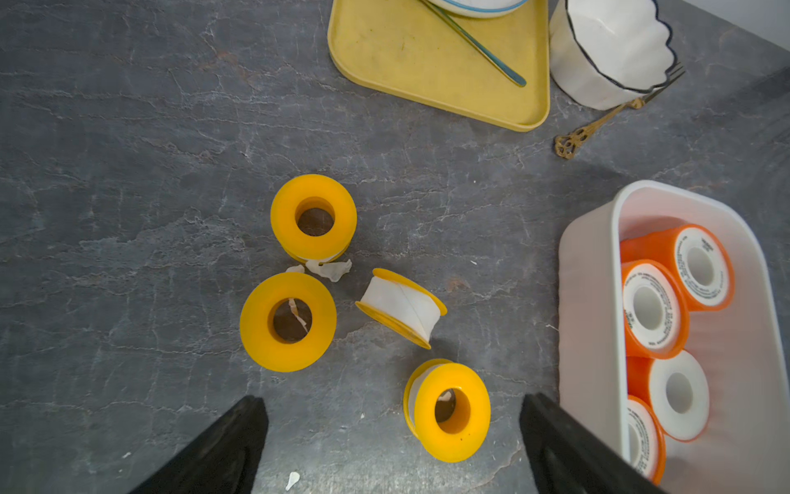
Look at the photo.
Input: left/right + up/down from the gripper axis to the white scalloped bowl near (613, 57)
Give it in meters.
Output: 0.256 meters right, 0.130 meters up
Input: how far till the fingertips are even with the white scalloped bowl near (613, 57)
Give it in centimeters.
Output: 31.7 centimeters
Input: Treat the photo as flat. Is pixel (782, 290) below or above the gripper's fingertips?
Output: above
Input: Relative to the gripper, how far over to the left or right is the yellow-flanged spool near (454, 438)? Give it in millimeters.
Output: 42 millimeters right
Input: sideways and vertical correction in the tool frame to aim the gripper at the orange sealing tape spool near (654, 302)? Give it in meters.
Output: 0.209 meters right, 0.046 meters down
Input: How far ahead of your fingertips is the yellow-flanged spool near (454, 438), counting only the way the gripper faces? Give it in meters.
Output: 0.051 meters
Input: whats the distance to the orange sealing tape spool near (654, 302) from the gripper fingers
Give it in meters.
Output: 0.243 meters
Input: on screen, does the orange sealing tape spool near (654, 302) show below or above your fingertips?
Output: above
